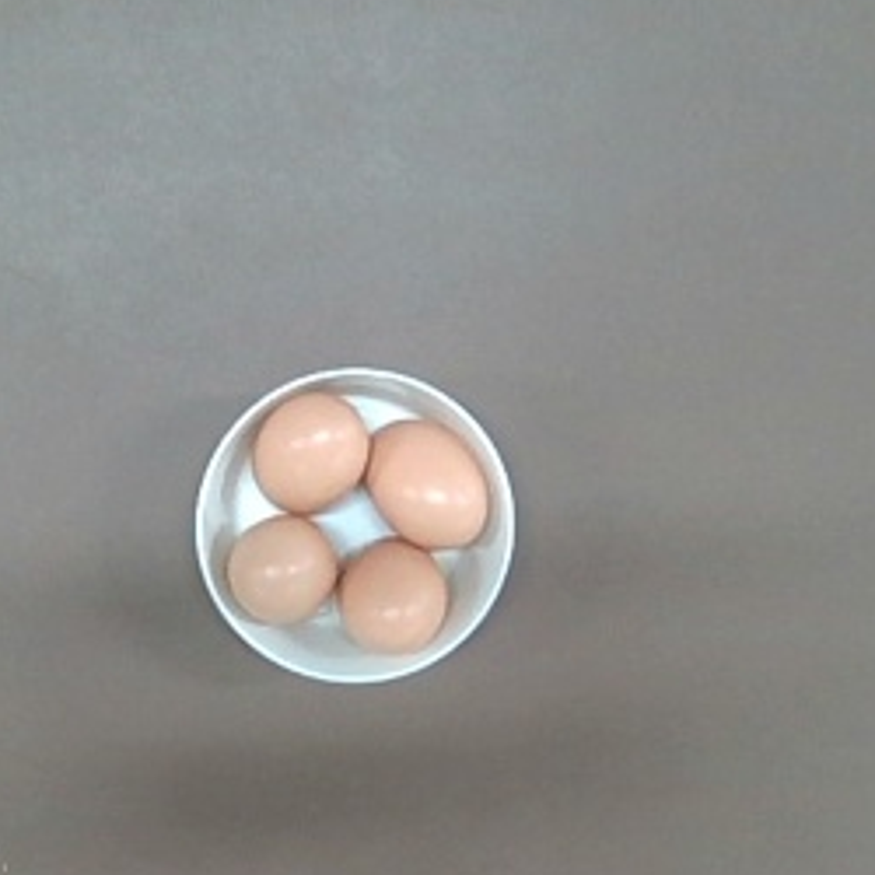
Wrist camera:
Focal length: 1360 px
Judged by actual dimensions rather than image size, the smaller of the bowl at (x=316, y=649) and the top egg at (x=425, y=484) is the top egg.
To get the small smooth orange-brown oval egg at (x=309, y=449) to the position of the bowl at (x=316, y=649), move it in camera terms 0.3cm right, 7.4cm down and 2.6cm forward.
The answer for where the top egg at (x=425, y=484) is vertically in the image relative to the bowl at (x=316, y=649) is up.
